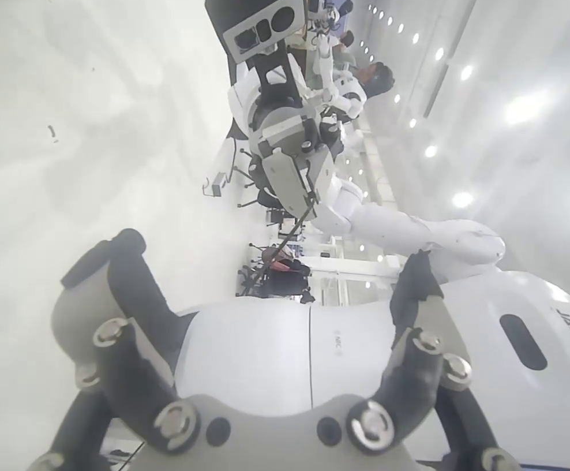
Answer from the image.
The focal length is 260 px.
> Depth reading at the spot at pixel <60, 159>?
About 20.2cm.
> which of the spot at pixel <32, 238> and the spot at pixel <222, 363> does the camera see from farther away
The spot at pixel <222, 363>.
> How far does the spot at pixel <481, 202> lie from the point of view of this shot?
About 432.7cm.
> In terms of depth, which comes first from the camera: the spot at pixel <548, 224> or the spot at pixel <9, 198>?
The spot at pixel <9, 198>.
> Could you tell me how far apart the spot at pixel <222, 363> and the spot at pixel <9, 198> really are?
About 29.8cm.
> How much distance separates the camera from the spot at pixel <551, 231>?
About 347.1cm.
> Find the real distance, not the image one, between the spot at pixel <60, 159> and the spot at pixel <548, 224>.
About 493.9cm.
